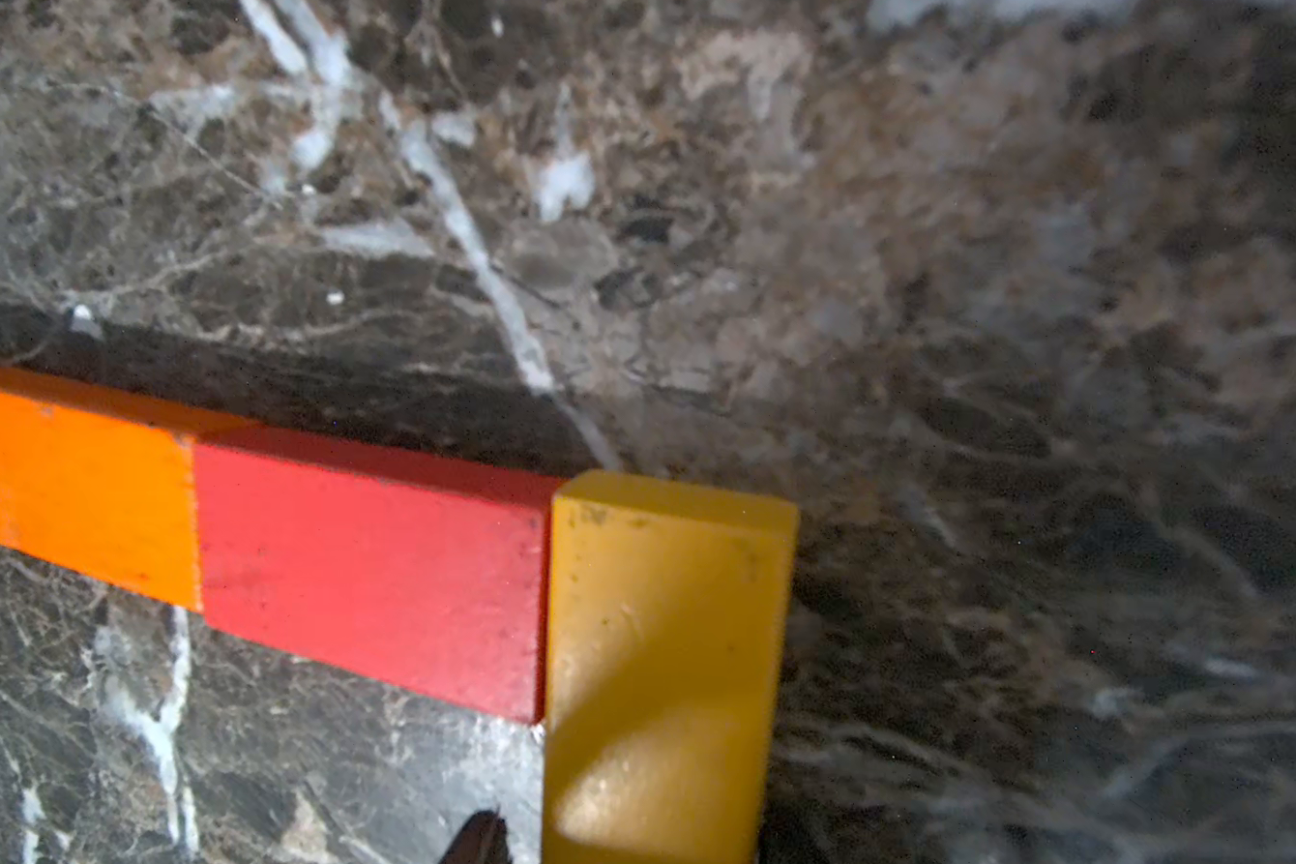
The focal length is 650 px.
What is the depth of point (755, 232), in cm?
8.1
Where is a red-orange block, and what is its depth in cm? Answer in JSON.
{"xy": [371, 554], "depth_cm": 9.2}
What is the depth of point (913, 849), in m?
0.090
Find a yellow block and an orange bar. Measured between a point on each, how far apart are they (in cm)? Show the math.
Yellow block: pixel (667, 558), depth ≈ 7.6 cm
Orange bar: pixel (36, 461), depth ≈ 11.4 cm
Gap across the image ≈ 10.8 cm
Depth gap = 11.4 − 7.6 = 3.8 cm
Total distance = √(gap across the image² + depth gap²) = √(10.8² + 3.8²) = 11.4 cm
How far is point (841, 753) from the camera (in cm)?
9.0
